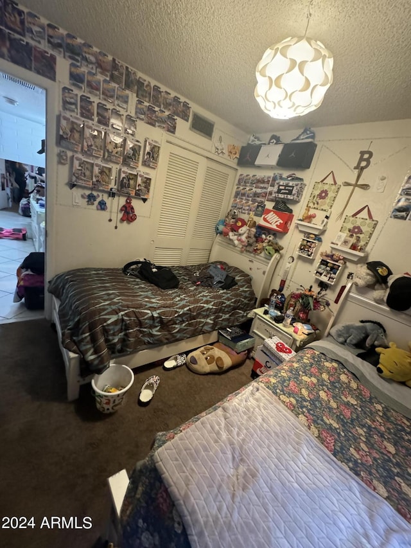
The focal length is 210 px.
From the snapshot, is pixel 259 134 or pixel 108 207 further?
pixel 259 134

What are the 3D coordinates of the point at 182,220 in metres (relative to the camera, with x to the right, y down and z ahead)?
(-0.31, -0.74, 2.93)

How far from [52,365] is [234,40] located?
2.81 m

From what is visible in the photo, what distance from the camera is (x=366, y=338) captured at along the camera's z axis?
1852 mm

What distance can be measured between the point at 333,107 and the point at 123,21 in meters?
1.74

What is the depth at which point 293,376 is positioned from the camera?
53.3 inches

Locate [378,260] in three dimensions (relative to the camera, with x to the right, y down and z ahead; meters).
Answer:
(1.57, -0.12, 1.95)

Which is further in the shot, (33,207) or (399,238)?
(33,207)

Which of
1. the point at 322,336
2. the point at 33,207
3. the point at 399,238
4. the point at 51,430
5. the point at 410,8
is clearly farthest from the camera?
the point at 33,207

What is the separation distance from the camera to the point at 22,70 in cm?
163

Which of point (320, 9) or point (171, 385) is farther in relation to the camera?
point (171, 385)

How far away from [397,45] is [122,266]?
2.83 m

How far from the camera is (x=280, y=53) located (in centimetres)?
102

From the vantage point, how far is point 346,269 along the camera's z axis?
2158 millimetres

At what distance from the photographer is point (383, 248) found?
1.92 metres

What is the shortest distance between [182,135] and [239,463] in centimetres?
290

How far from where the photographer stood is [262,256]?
2.80 m

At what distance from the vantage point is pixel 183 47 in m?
1.56

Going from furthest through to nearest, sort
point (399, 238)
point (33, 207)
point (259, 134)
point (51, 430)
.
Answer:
point (33, 207) > point (259, 134) > point (399, 238) > point (51, 430)

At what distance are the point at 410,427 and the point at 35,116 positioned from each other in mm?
6835

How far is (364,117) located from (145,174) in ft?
7.14

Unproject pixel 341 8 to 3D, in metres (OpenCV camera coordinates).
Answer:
(0.67, -1.30, 1.05)

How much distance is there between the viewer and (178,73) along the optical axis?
1.91 metres
